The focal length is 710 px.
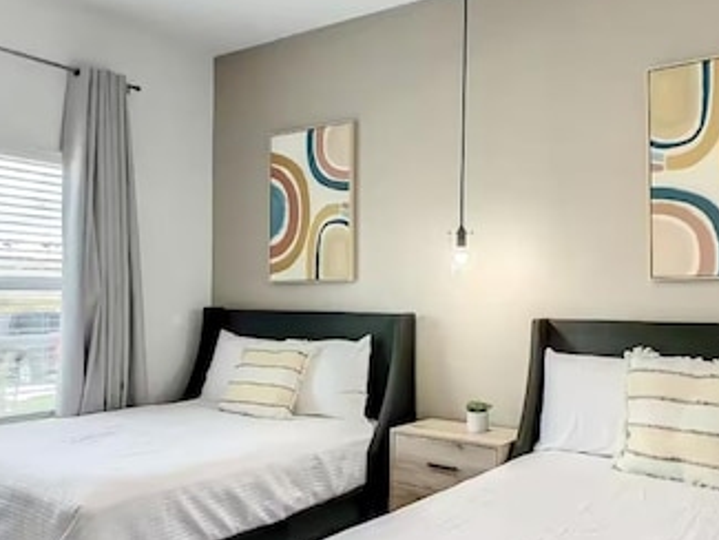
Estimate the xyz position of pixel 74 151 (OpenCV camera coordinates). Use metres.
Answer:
(-1.44, -0.59, 3.55)

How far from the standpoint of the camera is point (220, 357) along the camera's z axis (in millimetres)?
4011

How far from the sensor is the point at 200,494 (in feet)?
8.13

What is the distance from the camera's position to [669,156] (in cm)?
290

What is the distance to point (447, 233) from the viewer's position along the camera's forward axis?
3576 millimetres

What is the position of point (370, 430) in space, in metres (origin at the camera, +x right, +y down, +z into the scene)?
(0.05, 0.78, 3.41)

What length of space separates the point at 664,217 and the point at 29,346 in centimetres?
295

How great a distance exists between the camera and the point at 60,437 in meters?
2.88

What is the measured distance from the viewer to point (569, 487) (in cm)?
231

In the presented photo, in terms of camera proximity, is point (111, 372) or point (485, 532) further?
point (111, 372)

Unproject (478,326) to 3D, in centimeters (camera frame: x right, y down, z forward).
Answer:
(57, 28, 345)

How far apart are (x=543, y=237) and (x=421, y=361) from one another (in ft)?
2.83

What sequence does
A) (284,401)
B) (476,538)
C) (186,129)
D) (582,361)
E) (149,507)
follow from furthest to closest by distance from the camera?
(186,129)
(284,401)
(582,361)
(149,507)
(476,538)

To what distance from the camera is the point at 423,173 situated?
12.0 feet

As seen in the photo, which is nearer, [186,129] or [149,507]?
[149,507]

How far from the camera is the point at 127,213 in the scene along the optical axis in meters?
3.79

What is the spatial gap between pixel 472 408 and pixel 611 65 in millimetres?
1563

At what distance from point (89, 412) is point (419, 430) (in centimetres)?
167

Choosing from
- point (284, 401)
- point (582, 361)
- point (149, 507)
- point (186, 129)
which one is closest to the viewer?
point (149, 507)

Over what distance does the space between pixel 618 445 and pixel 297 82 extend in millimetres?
2633

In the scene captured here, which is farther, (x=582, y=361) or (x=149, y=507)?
(x=582, y=361)

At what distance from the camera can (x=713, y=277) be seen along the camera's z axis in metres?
2.75

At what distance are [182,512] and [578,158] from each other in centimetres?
220
